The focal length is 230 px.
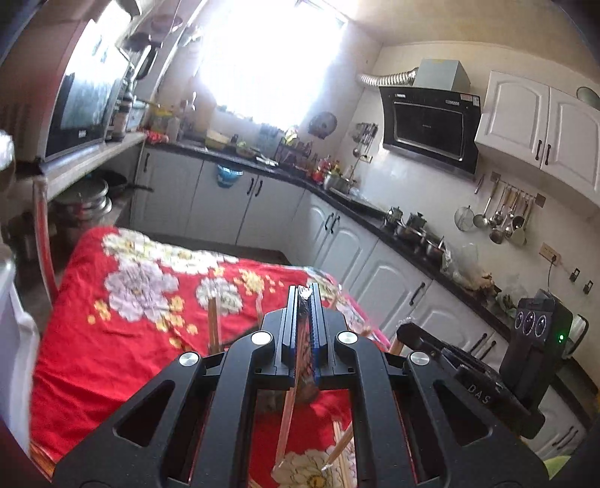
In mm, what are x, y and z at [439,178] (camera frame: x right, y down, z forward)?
(1027, -446, 1432)

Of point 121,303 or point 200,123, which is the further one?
point 200,123

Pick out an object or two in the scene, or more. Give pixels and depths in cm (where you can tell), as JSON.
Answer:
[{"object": "red flowered cloth", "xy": [124, 311], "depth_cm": 32.1}, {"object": "black counter", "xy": [375, 210], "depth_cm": 157.5}, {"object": "dark-handled fork", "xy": [308, 338]}, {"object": "wall", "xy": [482, 245], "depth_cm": 112.9}]

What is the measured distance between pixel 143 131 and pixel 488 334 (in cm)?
207.3

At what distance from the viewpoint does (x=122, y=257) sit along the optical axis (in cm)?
41.0

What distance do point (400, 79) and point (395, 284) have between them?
5.829 ft

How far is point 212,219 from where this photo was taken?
5.195ft

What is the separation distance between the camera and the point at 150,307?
36.3 cm

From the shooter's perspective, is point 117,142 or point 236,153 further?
point 236,153

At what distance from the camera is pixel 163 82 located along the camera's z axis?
4.217ft

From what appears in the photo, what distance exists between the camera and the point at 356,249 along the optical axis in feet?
4.36

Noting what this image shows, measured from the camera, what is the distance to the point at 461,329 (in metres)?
0.76

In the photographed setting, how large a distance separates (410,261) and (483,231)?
0.67 m

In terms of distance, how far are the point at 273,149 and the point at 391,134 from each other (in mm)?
1088

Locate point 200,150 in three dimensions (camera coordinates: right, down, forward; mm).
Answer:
(-641, -577, 1319)

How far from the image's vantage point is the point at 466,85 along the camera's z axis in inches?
42.54

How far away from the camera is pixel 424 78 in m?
1.21

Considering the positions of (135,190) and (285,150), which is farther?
(285,150)
